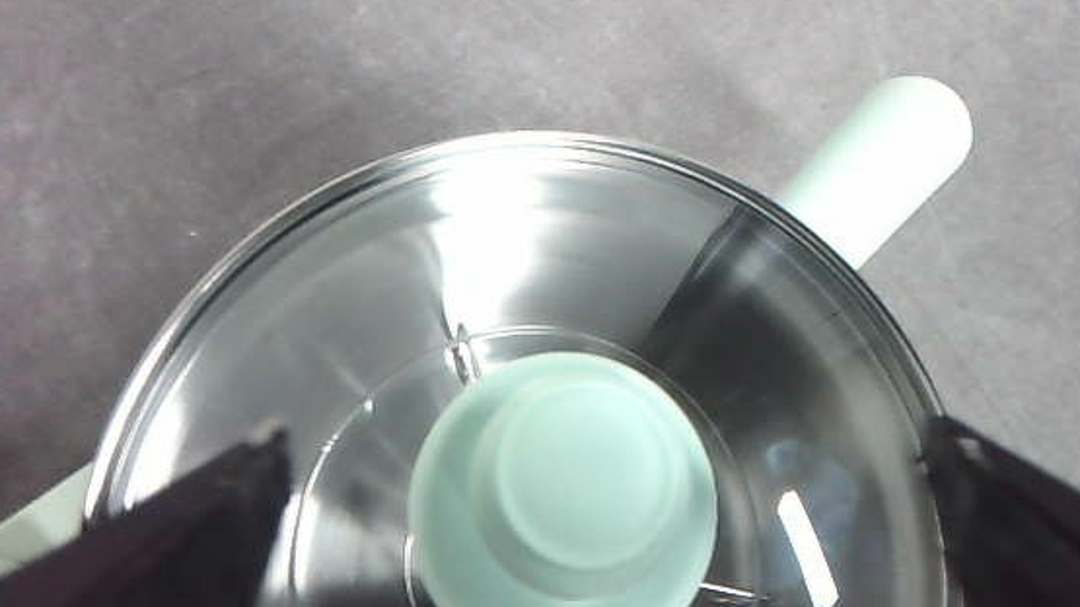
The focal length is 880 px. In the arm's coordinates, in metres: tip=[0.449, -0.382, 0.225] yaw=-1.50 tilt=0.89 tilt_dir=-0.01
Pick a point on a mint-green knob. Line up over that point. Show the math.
Mint-green knob: at (563, 508)
Spot straight below the gripper: (617, 448)
Gap right in the picture ≈ -0.008 m
Gap up in the picture ≈ -0.008 m
Picture right, in the arm's axes = (cos(yaw), sin(yaw)) = (cos(-1.50), sin(-1.50)) = (0.071, -0.997)
Picture up, in the arm's axes = (-sin(yaw), cos(yaw)) = (0.997, 0.071)
Move = gap right · picture right + gap up · picture up = -0.008 · (0.071, -0.997) + (-0.008) · (0.997, 0.071) = (-0.009, 0.007) m
Goal = tip + move = (0.449, -0.382) + (-0.009, 0.007) = (0.440, -0.375) m
Length of the move = √((-0.009)² + 0.007²) = 0.011 m
Lined up before the move (within 0.02 m)? 0.011 < 0.02, so yes
